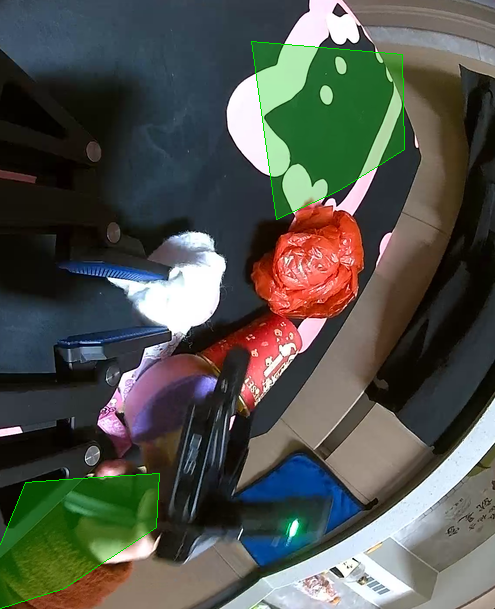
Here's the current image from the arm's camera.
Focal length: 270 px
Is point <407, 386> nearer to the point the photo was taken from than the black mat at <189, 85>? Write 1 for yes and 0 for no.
0
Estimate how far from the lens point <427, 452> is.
30.8 centimeters.
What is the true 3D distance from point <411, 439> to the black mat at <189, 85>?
50.7 centimeters.
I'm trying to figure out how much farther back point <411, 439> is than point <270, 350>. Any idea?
10.5 centimeters.
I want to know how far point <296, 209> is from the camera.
22.6 centimeters.
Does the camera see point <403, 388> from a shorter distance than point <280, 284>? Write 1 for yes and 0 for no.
0
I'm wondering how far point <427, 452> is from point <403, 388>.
13.4 centimeters.
